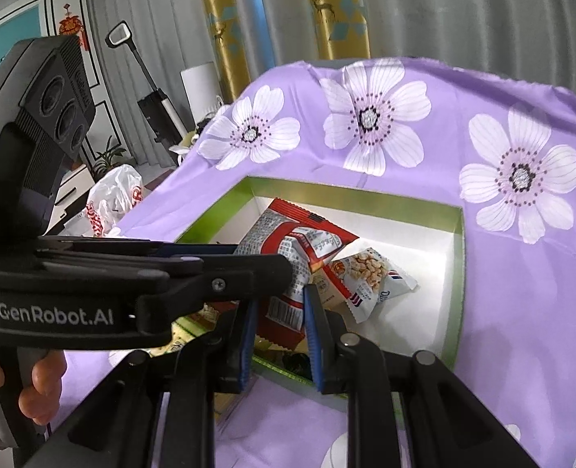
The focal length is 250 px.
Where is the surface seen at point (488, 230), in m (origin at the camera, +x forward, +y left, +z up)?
(0.266, -0.279, 0.003)

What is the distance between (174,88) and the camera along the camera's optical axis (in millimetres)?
1227

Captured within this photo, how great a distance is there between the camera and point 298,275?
0.392 ft

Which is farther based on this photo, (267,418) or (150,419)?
(267,418)

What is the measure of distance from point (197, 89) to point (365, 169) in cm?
89.5

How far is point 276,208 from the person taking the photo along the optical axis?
0.519 feet

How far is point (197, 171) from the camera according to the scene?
0.52 m

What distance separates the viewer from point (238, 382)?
6.5 cm

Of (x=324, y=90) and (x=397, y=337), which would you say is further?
(x=324, y=90)

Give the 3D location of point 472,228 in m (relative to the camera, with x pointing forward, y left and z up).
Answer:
(0.276, -0.255, 0.006)

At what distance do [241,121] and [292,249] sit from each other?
0.56m

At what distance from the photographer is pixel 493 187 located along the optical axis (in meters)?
0.30

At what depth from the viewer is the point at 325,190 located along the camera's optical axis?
28.4cm

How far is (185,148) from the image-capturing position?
0.64m

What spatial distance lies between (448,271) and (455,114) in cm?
28.0

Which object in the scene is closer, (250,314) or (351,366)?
(351,366)

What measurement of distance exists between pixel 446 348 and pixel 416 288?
104mm
